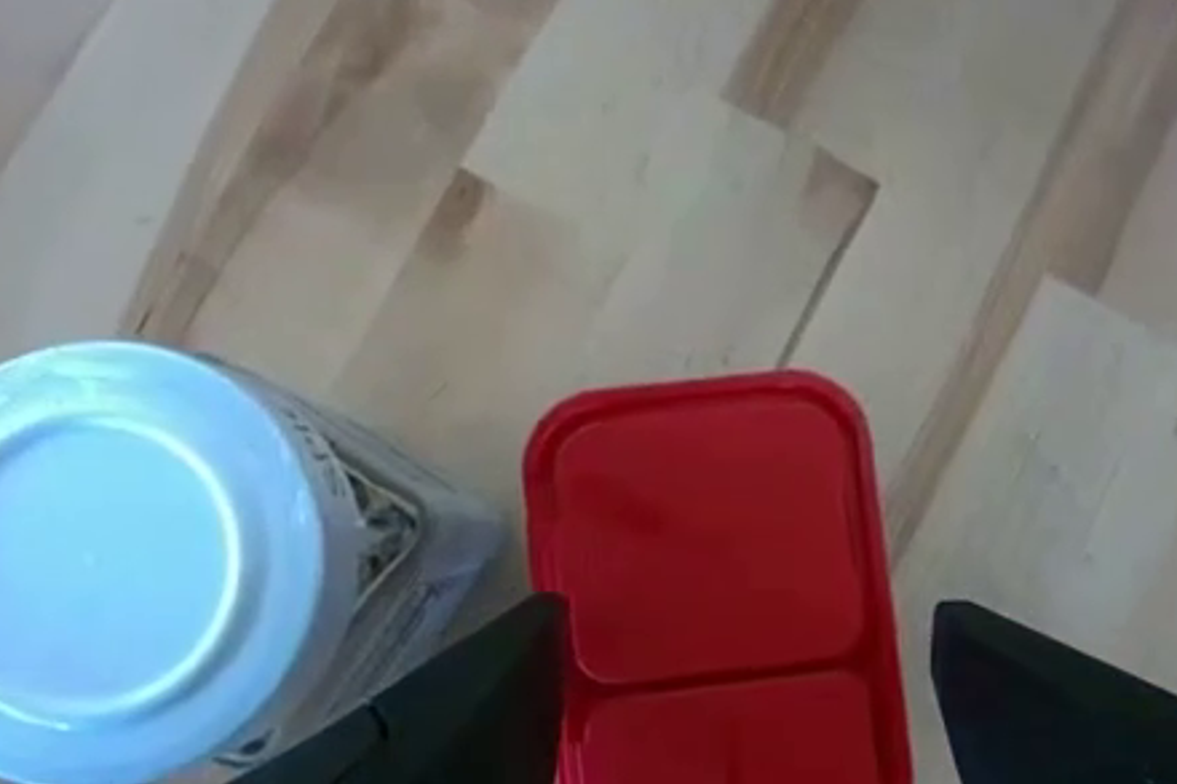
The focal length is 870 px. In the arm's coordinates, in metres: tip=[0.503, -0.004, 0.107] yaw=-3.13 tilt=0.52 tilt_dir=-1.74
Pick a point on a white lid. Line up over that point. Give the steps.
White lid: at (65, 560)
Spot straight below the gripper: (748, 633)
Offset right in the image ~ -0.071 m
Offset up in the image ~ 0.008 m
Image right, in the arm's axes = (cos(yaw), sin(yaw)) = (cos(-3.13), sin(-3.13)) = (-1.000, -0.012)
Image up, in the arm's axes = (-sin(yaw), cos(yaw)) = (0.012, -1.000)
Move = offset right * image right + offset up * image up = -0.071 * (-1.000, -0.012) + 0.008 * (0.012, -1.000) = (0.071, -0.007) m
Target = tip + move = (0.503, -0.004) + (0.071, -0.007) = (0.574, -0.011) m
Distance to move = sqrt(0.071**2 + (-0.007)**2) = 0.071 m
Lined up already (within 0.02 m)? 0.071 >= 0.02, so no
